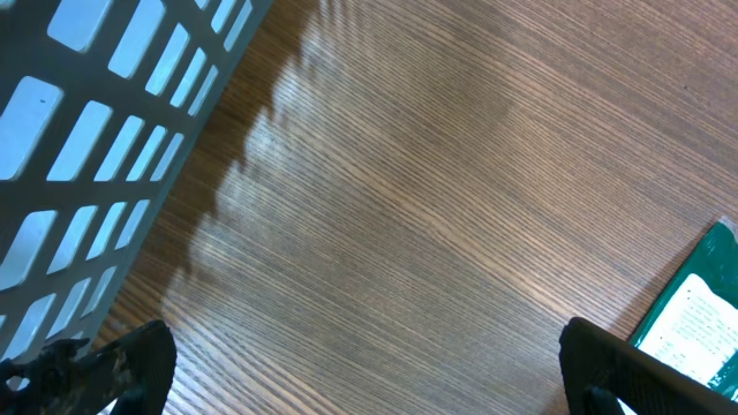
(1) Does the TCP fall short of the large green packet after 7 cm along its heading?
Solution: yes
(2) Project the fingertip-to-grey basket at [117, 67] vector onto the approach axis: how long is it? (Unit: centimeters)
Solution: 6.8
(3) Tell me the horizontal and vertical moves to align the end effector with the grey basket. (Unit: centimeters)
Solution: left: 8.8; up: 5.9
(4) How far is the large green packet displaced sideways from the gripper fingers? (Unit: centimeters)
Solution: right: 22.3
